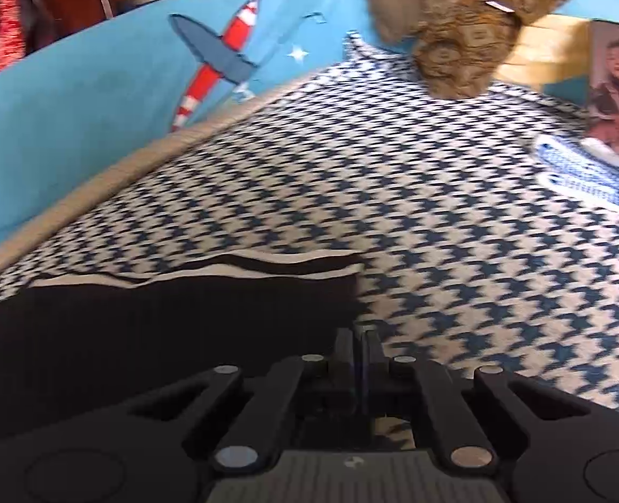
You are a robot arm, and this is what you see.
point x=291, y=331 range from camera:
0.20m
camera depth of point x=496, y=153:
0.31m
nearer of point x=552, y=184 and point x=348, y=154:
point x=552, y=184
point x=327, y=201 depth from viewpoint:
0.30m
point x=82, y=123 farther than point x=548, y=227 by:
0.12m
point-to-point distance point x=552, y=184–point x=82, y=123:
0.45m
